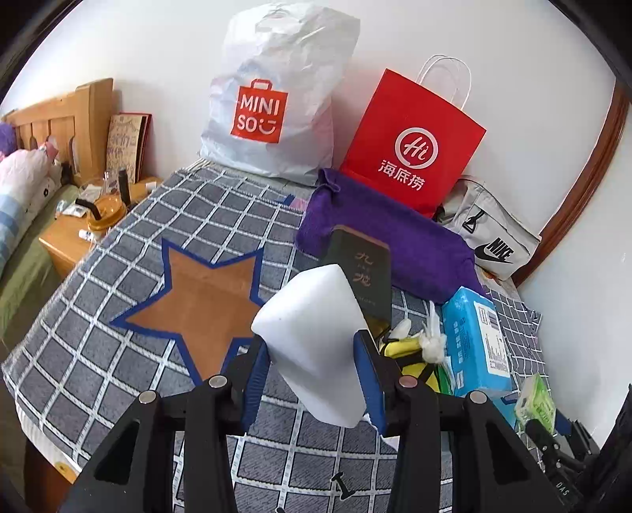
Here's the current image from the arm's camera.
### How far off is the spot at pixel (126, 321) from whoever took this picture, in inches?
Roughly 7 inches

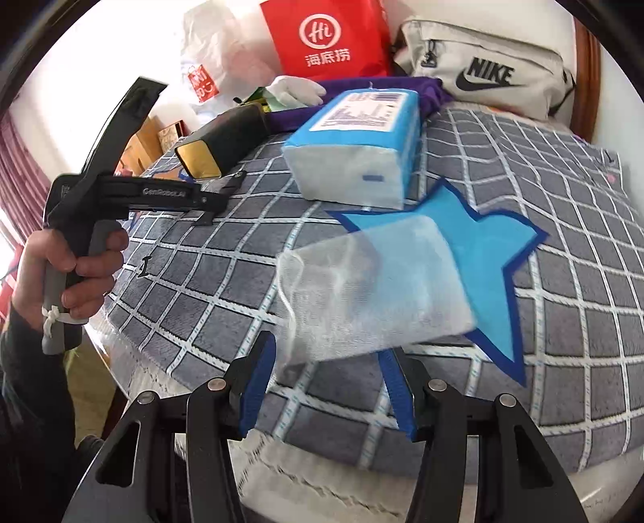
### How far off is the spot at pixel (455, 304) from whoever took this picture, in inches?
Roughly 5 inches

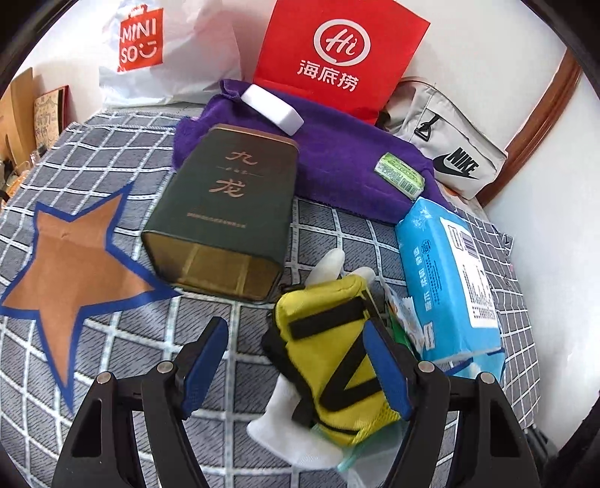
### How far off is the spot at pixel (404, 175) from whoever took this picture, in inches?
Roughly 11 inches

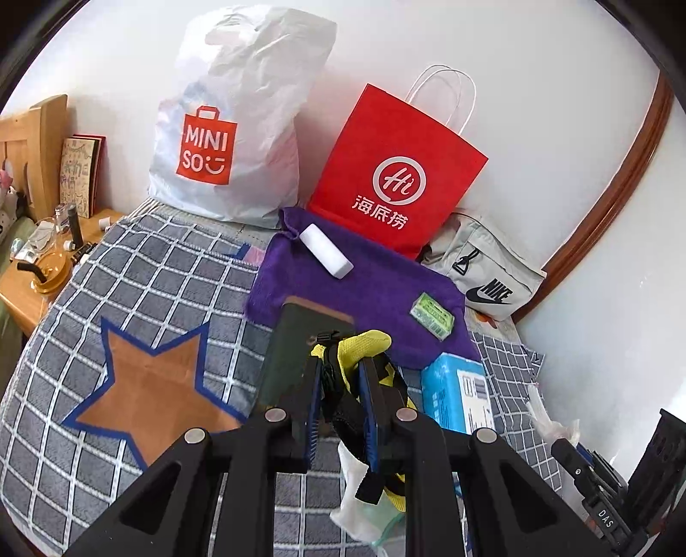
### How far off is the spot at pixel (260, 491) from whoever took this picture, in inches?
Roughly 2 inches

